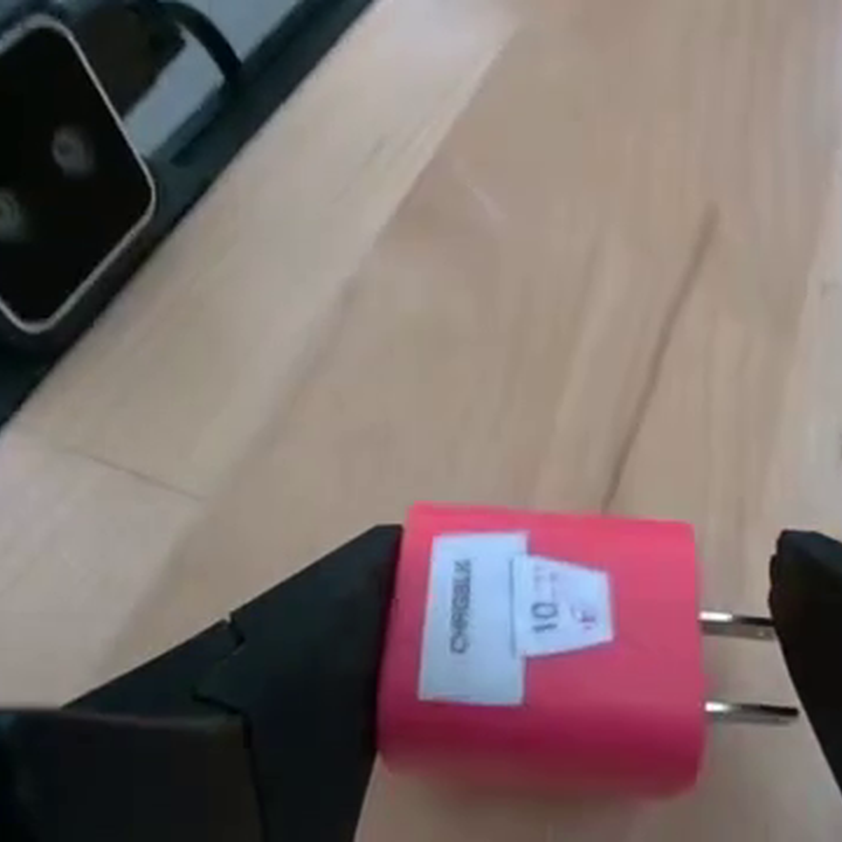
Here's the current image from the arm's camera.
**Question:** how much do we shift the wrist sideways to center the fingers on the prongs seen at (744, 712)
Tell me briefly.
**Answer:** Best guess: 21 millimeters to the right.

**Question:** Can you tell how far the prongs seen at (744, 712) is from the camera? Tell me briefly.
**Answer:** Around 102 millimeters.

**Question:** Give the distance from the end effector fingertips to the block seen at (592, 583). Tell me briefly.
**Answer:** Looks like 19 millimeters.

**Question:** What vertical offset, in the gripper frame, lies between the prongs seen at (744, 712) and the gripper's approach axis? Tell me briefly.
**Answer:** 16 millimeters down in the tool frame.

